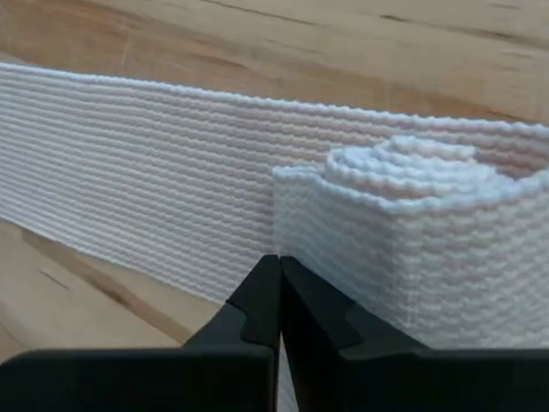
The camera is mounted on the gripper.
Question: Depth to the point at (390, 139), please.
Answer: 4.1 inches

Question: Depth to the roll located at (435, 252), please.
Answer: 3.5 inches

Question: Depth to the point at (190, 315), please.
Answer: 5.6 inches

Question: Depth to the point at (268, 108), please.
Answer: 4.5 inches

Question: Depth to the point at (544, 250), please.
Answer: 3.5 inches

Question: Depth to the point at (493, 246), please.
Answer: 3.4 inches

